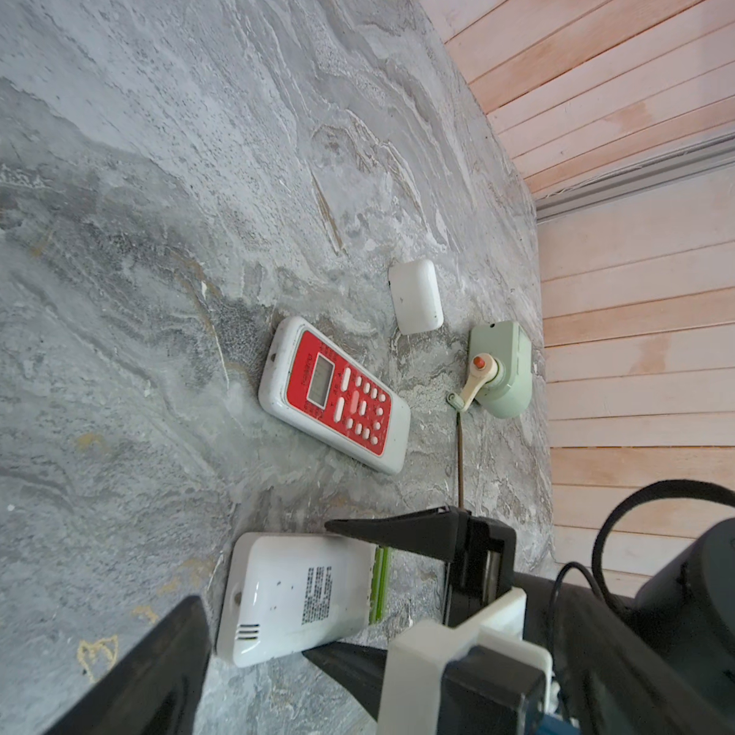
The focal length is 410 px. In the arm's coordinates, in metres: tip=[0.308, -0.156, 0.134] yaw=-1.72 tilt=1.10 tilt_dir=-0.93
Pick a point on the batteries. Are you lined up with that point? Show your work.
Batteries: at (381, 582)
Spot straight below the gripper: (125, 559)
Offset right in the image ~ 0.163 m
Offset up in the image ~ -0.035 m
Image right, in the arm's axes = (cos(yaw), sin(yaw)) = (cos(-1.72), sin(-1.72)) = (-0.149, -0.989)
Image up, in the arm's axes = (-sin(yaw), cos(yaw)) = (0.989, -0.149)
Move = offset right * image right + offset up * image up = 0.163 * (-0.149, -0.989) + (-0.035) * (0.989, -0.149) = (-0.059, -0.156) m
New position = tip + move = (0.308, -0.156) + (-0.059, -0.156) = (0.249, -0.312) m
Distance to move = sqrt((-0.059)**2 + (-0.156)**2) = 0.167 m
Lined up (within 0.02 m)? 0.167 >= 0.02, so no
